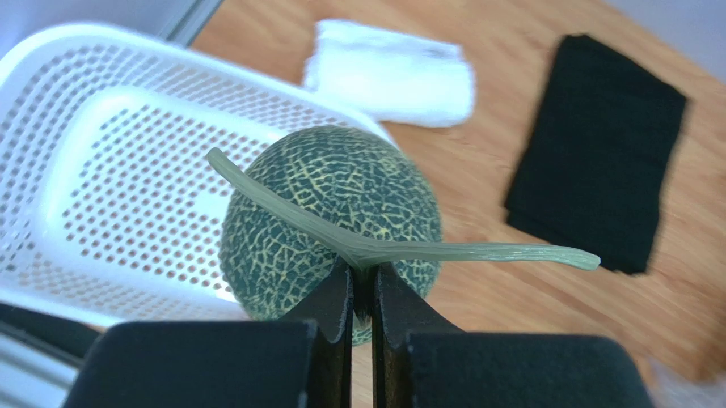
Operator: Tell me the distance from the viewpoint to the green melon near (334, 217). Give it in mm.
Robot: The depth is 131 millimetres.
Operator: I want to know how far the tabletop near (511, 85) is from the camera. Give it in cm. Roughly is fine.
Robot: It's roughly 50 centimetres from the lens.
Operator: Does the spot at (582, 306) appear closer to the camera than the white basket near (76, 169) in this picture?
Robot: no
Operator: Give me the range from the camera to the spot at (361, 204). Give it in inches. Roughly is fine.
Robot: 5 inches.
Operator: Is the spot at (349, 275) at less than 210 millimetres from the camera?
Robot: yes
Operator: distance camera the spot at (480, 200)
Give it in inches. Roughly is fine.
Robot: Depth: 18 inches.
